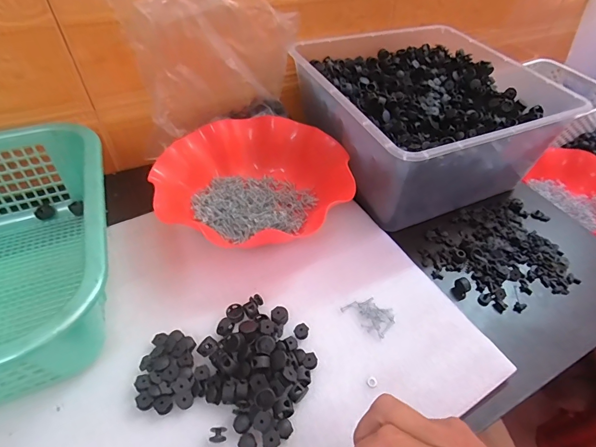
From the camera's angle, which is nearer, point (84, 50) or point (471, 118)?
point (84, 50)

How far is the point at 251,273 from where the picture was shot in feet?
1.360

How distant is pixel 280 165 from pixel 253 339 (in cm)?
26.4

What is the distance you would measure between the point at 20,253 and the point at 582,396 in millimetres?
1174

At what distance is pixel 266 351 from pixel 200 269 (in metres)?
0.135

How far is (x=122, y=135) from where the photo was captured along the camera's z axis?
523 mm

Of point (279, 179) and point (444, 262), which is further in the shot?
point (279, 179)

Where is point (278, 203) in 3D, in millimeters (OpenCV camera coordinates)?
(-24, -26, 480)

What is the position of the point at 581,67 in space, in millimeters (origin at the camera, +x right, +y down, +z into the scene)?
(672, -369, 815)

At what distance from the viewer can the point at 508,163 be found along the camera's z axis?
1.524ft

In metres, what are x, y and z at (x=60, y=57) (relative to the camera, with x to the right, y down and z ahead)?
(-0.263, -0.185, 0.438)

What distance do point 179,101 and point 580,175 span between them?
0.722 metres

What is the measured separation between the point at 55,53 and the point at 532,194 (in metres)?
0.642

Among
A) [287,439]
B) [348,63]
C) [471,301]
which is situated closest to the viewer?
[287,439]

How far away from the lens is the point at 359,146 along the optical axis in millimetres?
430

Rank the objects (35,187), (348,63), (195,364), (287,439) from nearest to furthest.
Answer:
(287,439) < (195,364) < (35,187) < (348,63)

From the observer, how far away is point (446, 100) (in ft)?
1.744

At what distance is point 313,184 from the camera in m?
0.497

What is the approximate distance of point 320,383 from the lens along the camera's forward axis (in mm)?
332

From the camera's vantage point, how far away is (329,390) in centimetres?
32.9

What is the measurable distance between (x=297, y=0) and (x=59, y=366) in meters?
0.494

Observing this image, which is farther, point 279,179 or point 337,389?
point 279,179

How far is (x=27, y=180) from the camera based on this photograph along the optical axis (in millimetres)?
459
